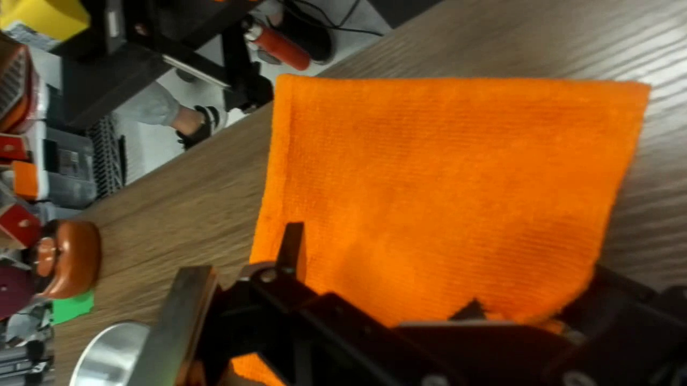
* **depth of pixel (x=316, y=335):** 8.8 cm
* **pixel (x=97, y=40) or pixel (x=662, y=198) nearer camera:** pixel (x=662, y=198)
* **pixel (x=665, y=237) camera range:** 13.2 cm
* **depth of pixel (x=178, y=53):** 26.2 cm
